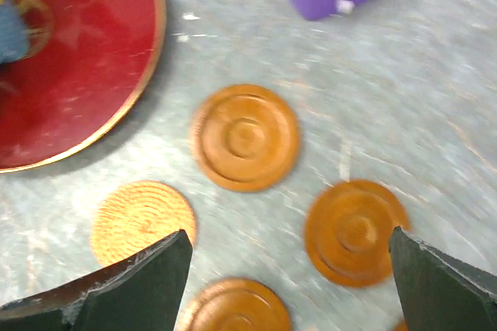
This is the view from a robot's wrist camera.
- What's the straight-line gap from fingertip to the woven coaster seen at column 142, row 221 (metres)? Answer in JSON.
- {"answer_m": 0.24}
